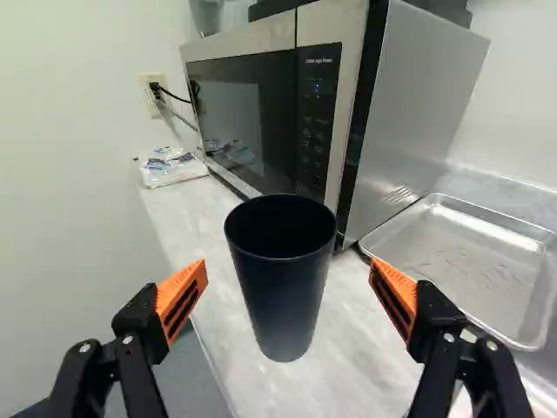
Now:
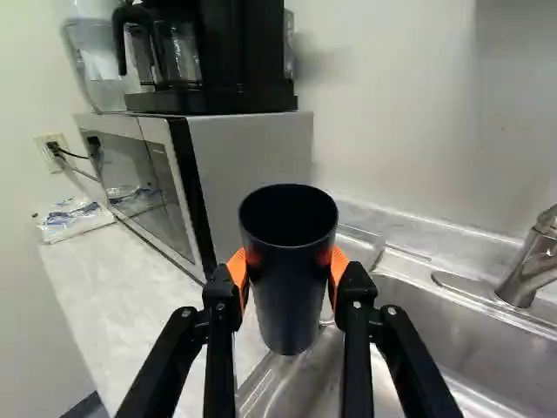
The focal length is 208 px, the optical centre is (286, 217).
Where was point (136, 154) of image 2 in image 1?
[266, 79]
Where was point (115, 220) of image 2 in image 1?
[208, 173]
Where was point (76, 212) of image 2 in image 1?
[172, 161]
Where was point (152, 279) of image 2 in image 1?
hidden
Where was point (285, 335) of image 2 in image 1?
moved
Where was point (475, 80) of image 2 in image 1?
out of view
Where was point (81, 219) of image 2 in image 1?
[179, 168]
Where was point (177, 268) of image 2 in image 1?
hidden
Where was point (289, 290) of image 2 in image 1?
moved
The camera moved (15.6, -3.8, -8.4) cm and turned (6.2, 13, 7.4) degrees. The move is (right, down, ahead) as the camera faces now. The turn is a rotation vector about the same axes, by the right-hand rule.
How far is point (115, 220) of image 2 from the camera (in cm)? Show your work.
In image 1: (208, 173)
Lens distortion: small
Corrected for the turn = (208, 173) rotated by (-6.2, -13, -7.4) degrees = (146, 207)
Disparity in x = 146 - 115 = 31 px
Pixels from centre = 146 - 286 = -140 px
Depth = (focal length * move right - pixels from centre * move ahead) / disparity = (208 * 15.6 - (-140) * (-8.4)) / 31 = (3244.8 - 1176) / 31 = 2068.8 / 31 = 66.7 cm
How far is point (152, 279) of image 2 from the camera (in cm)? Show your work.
In image 1: hidden, so can't triangulate
Estimated depth ≈ 45.4 cm
